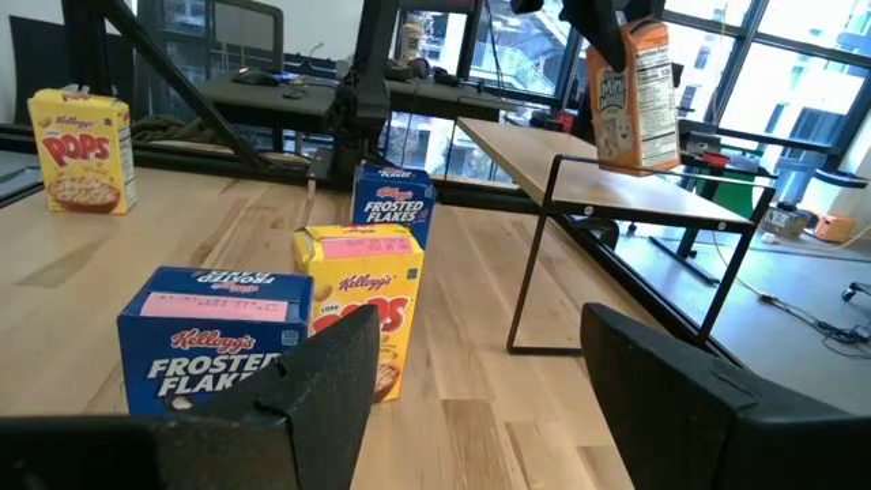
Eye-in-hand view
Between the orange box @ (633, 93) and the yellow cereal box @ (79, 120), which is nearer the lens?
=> Should be the orange box.
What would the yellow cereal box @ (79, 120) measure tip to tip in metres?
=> Around 0.128 m long.
